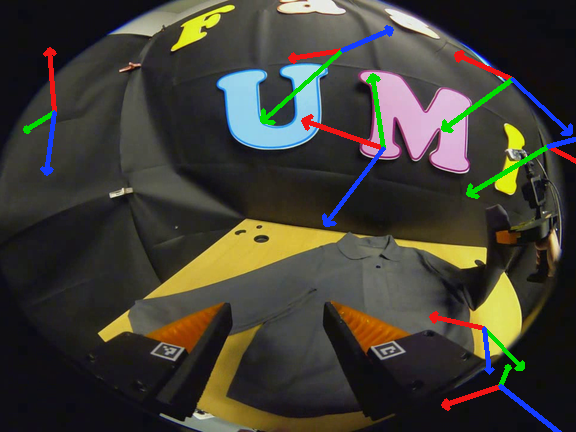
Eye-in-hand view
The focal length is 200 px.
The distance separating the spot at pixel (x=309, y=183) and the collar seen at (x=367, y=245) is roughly eleven inches.
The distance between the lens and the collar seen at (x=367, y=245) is twenty-two inches.
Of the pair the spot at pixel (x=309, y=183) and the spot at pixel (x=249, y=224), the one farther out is the spot at pixel (x=249, y=224).
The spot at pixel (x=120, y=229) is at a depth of twenty-one inches.
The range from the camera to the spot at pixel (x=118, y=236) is twenty-one inches.
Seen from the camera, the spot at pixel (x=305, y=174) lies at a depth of twenty-two inches.
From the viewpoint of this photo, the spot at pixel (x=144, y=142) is twenty-three inches away.
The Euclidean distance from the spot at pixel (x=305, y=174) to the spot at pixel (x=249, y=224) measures thirteen inches.
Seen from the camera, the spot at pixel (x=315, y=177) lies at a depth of twenty-two inches.
